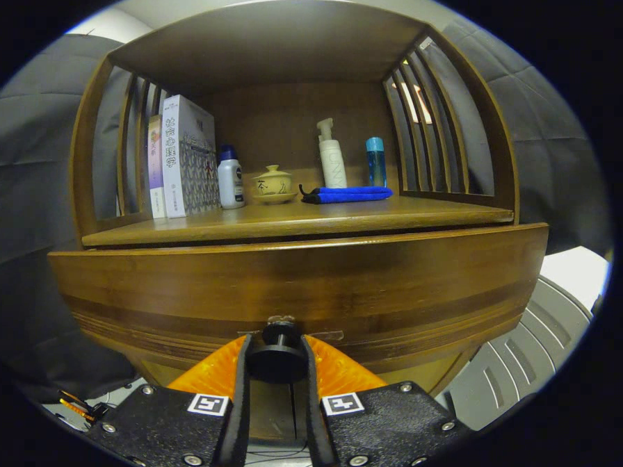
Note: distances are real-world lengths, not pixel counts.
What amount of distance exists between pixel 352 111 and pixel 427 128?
0.699ft

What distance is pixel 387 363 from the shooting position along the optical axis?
159mm

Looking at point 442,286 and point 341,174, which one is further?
point 341,174

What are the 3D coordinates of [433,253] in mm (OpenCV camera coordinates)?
(88, 15, 146)

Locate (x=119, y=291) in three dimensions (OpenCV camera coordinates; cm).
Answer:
(-16.8, 5.9, 14.4)

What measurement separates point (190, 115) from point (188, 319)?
15.11 inches

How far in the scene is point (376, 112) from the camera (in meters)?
0.478

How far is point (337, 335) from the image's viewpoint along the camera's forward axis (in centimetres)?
15.3

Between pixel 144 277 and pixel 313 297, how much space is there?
13.3 cm

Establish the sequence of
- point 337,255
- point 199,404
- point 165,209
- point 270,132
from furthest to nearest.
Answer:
point 270,132
point 165,209
point 337,255
point 199,404

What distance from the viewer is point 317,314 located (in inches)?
5.90

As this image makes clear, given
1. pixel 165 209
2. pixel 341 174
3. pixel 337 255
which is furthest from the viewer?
pixel 341 174

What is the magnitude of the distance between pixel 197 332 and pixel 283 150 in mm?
463

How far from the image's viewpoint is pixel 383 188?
37.0cm

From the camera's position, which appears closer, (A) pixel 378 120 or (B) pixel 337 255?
(B) pixel 337 255

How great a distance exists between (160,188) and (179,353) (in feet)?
1.053

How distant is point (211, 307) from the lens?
0.146 meters

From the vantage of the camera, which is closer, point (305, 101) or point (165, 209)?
point (165, 209)

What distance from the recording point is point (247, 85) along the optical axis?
0.440 metres

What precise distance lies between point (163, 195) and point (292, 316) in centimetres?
34.1

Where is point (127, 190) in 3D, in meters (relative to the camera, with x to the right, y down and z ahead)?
(-0.293, -0.086, 0.276)

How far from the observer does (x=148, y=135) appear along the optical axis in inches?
12.29

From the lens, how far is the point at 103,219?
226mm
